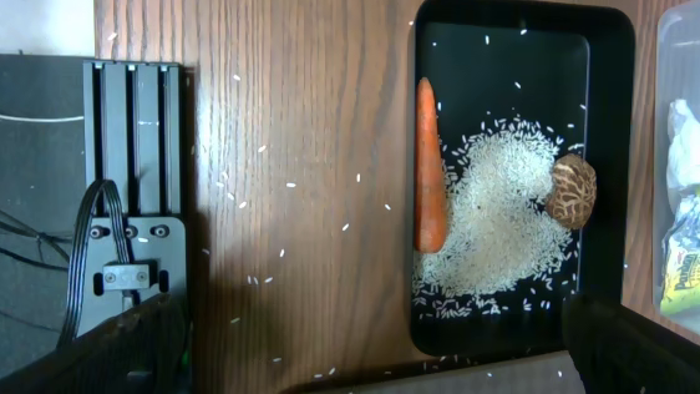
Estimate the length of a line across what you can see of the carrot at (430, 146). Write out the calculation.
True size ≈ 12.7 cm
Edges: (430, 87), (430, 252)
Size in the image = 252 - 87 = 165 px
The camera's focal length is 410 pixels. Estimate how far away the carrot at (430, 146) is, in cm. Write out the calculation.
Distance from the camera = focal length × true size / size in the image = 410 × 12.7 / 165 = 31.6 cm
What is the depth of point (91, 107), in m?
0.260
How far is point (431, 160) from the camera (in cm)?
31.0
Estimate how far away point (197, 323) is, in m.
0.307
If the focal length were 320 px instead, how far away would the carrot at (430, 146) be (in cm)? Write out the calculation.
Distance from the camera = focal length × true size / size in the image = 320 × 12.7 / 165 = 24.6 cm
